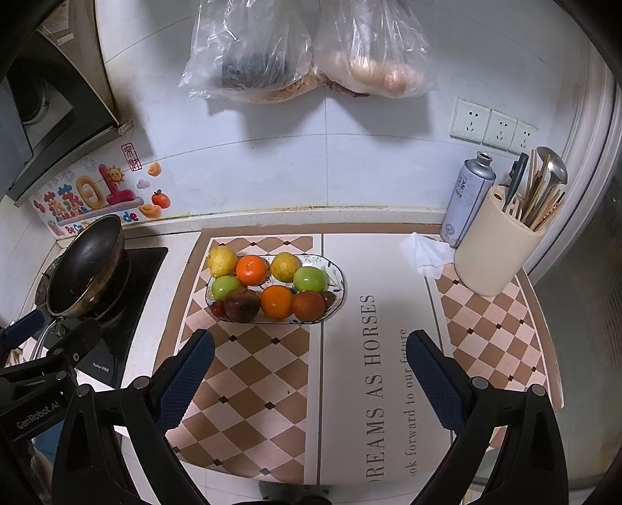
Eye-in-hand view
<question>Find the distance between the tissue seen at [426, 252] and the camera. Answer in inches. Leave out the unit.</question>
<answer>19.7</answer>
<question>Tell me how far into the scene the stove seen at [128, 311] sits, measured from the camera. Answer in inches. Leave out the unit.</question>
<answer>17.9</answer>
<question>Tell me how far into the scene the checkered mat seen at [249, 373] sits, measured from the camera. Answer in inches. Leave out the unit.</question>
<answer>14.8</answer>
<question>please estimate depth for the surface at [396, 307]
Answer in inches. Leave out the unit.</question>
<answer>17.3</answer>
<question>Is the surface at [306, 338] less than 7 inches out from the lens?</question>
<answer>Nope</answer>
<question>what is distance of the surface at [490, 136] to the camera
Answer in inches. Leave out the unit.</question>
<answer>14.2</answer>
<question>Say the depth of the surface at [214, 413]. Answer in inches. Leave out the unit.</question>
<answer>12.9</answer>
